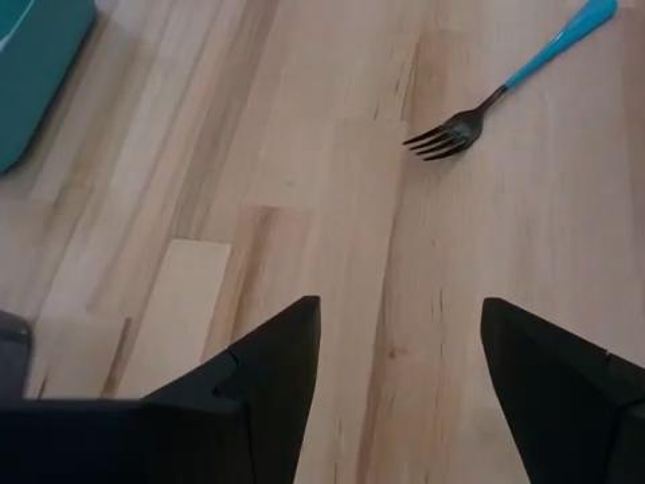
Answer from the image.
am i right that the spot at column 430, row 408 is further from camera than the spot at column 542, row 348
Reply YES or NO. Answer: YES
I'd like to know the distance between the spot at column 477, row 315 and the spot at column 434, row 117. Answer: Approx. 124 millimeters
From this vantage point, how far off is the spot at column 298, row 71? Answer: Approx. 302 millimeters
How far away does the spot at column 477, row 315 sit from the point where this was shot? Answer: Approx. 212 millimeters
